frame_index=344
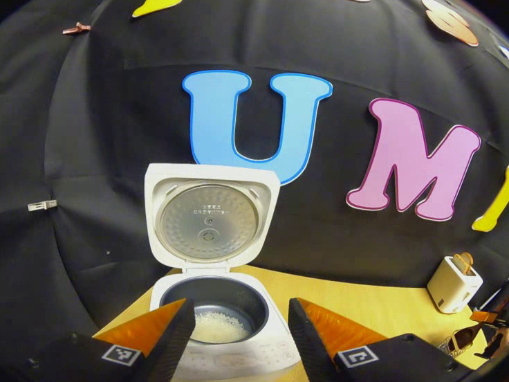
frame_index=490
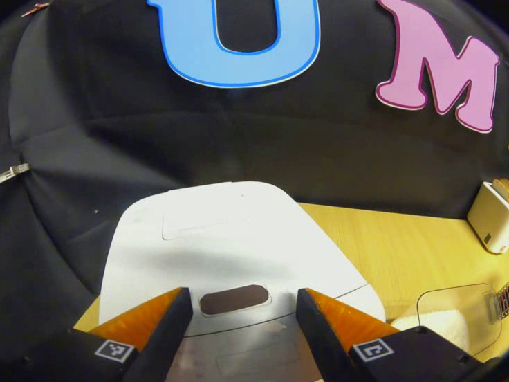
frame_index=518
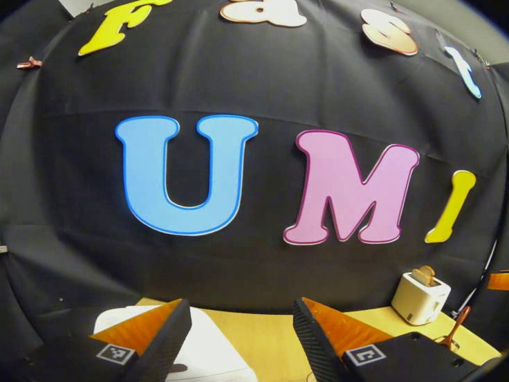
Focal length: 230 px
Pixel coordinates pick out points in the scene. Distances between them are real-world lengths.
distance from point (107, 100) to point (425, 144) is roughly 796mm
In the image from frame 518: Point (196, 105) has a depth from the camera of 414mm.
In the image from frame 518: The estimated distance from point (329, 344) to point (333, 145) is 431mm.
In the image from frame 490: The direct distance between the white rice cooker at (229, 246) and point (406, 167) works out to 440mm.
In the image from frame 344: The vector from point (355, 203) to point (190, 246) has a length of 374mm.
